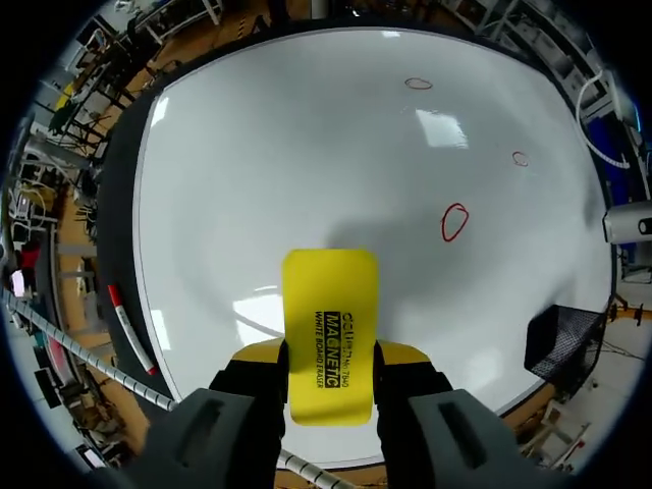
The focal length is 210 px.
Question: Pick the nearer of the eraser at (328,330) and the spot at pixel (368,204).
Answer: The eraser at (328,330).

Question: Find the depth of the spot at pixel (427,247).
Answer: Approximately 171 mm.

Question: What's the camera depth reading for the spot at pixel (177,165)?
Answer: Approximately 187 mm.

